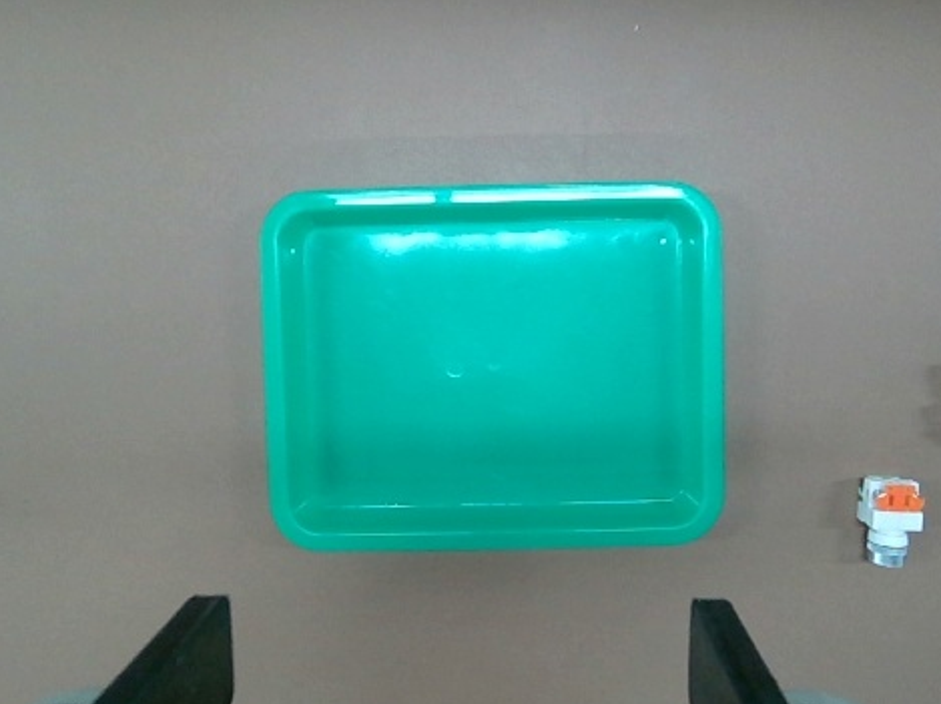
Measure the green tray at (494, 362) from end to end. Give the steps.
Actual size ≈ 32.9 cm
Edge pixels: (265, 372), (720, 362)
Size in pixels = sqrt((720 - 265)^2 + (372 - 362)^2) = 455 px
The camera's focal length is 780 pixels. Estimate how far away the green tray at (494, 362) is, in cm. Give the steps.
Depth = focal length * actual size / size in pixels = 780 * 32.9 / 455 = 56.4 cm
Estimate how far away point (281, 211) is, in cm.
55.7
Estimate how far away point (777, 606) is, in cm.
59.7
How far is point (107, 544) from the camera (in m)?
0.600
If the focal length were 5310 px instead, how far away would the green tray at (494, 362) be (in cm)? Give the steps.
Depth = focal length * actual size / size in pixels = 5310 * 32.9 / 455 = 384.0 cm
